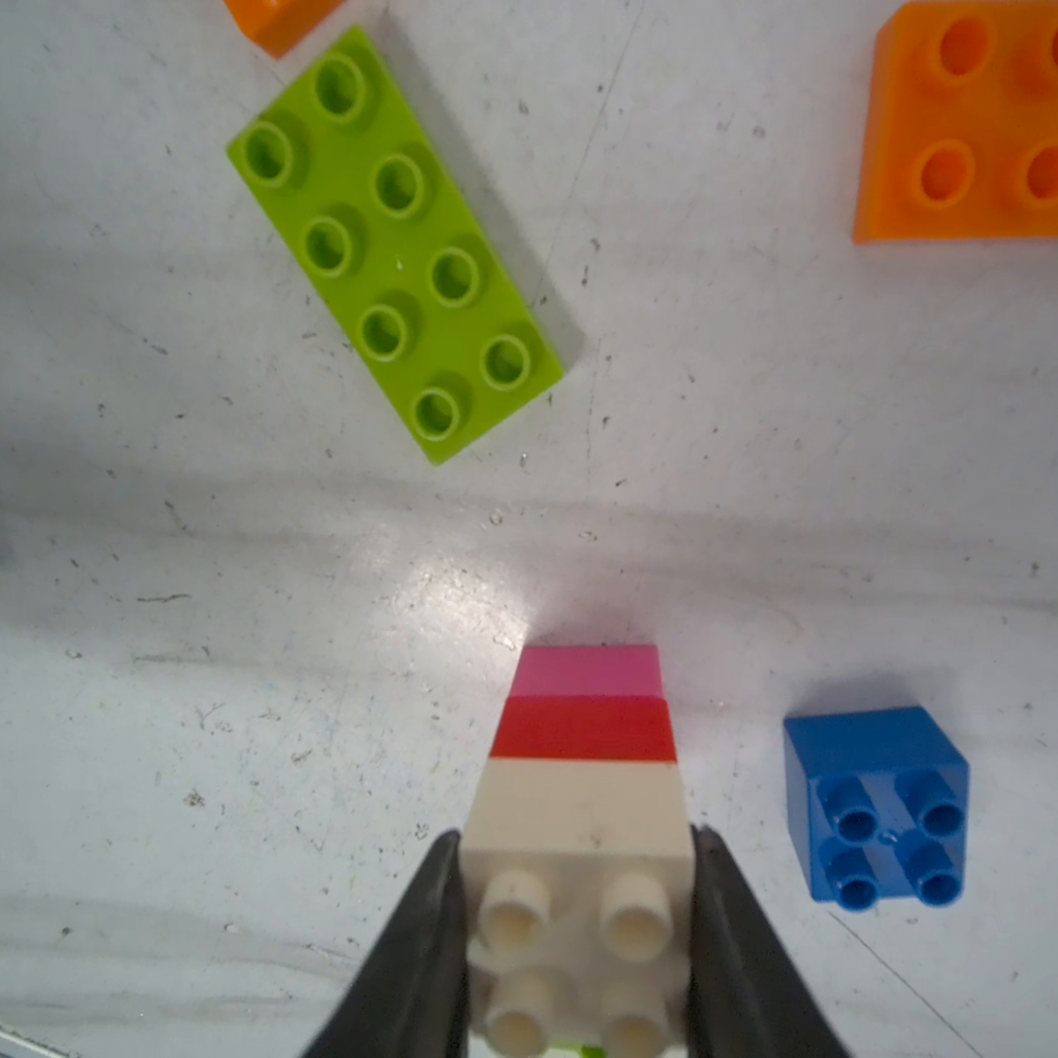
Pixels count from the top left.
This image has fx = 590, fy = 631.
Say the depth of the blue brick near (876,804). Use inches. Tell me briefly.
About 4.7 in from the camera.
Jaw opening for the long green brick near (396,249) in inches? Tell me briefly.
Somewhere near 1.2 in.
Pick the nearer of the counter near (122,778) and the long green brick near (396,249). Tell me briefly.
The long green brick.
